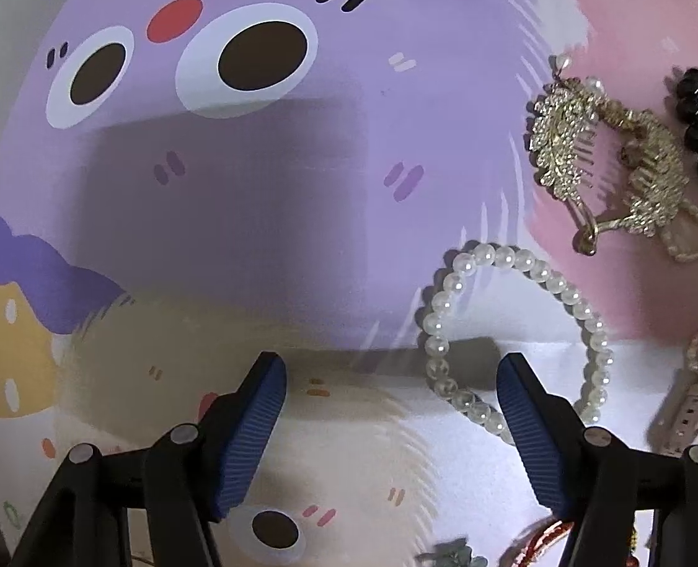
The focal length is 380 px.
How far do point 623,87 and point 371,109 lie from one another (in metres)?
0.119

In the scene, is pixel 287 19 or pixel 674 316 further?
pixel 287 19

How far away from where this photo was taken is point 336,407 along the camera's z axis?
12.3 cm

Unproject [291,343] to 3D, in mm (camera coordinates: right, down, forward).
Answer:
(-19, 20, 126)

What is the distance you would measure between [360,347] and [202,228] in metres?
0.071

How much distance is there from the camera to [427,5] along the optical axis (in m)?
0.134

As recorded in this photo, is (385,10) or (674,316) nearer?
(674,316)

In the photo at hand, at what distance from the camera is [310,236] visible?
0.129 metres

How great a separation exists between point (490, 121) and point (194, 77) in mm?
126

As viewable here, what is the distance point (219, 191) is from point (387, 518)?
13.4cm

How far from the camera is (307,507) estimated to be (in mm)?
121

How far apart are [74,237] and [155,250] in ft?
0.167

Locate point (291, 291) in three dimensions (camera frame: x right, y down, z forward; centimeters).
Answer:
(-1.9, 0.3, 12.8)

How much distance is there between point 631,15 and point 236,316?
0.248 metres

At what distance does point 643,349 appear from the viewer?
0.373 ft

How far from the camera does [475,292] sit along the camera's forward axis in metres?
0.122

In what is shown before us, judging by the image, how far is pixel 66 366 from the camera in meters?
0.135

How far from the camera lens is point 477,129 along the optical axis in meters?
0.127

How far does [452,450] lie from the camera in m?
0.118

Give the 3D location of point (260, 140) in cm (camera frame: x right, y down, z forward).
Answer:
(-3.4, -5.3, 13.4)
